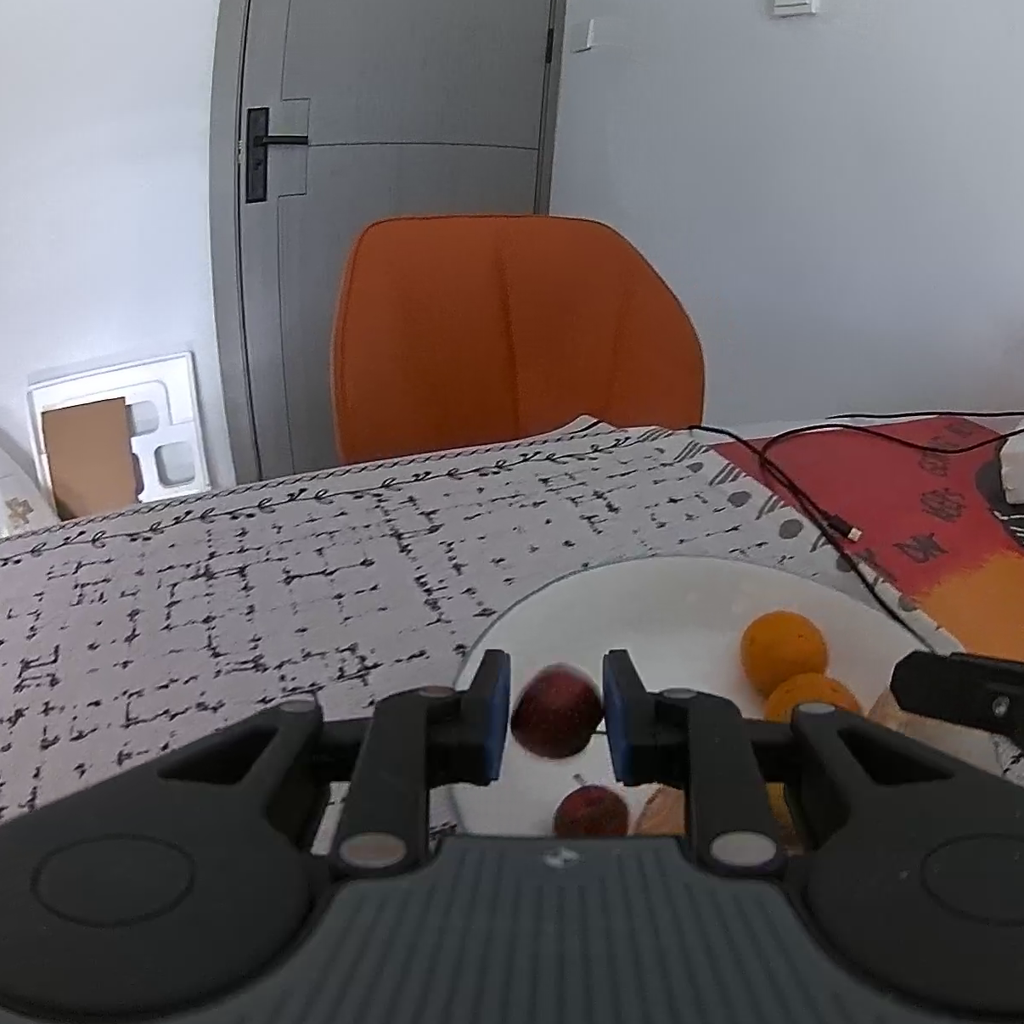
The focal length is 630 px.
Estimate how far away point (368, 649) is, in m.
0.27
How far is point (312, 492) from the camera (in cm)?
39.2
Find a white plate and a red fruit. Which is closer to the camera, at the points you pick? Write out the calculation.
White plate: pixel (681, 613), depth ≈ 27.6 cm
Red fruit: pixel (558, 712), depth ≈ 12.4 cm
Depths: 12.4 < 27.6
Answer: red fruit
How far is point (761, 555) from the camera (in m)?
0.36
